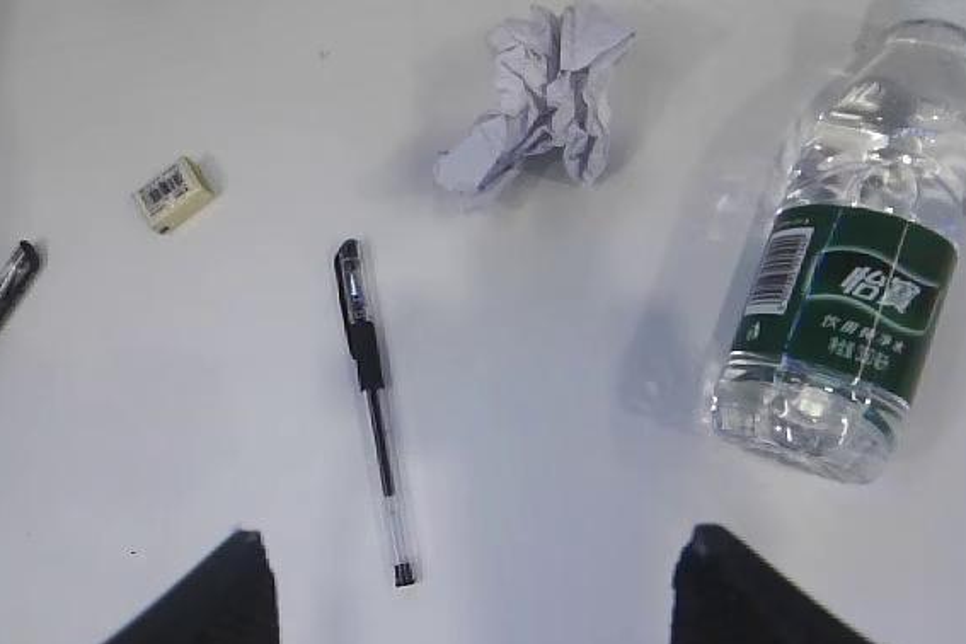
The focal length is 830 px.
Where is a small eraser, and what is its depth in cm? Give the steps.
Position in the image: (169, 191)
Edges: (145, 216), (202, 176)
Span in the image = sqrt((202 - 145)^2 + (216 - 176)^2) = 70 px
Actual span: about 3.3 cm
Distance = focal length * actual span / span in the image = 830 * 3.3 / 70 = 39.1 cm
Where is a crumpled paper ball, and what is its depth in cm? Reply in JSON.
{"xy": [542, 101], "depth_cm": 32.1}
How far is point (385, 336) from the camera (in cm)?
36.7
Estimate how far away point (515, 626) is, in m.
0.33
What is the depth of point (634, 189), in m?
0.35
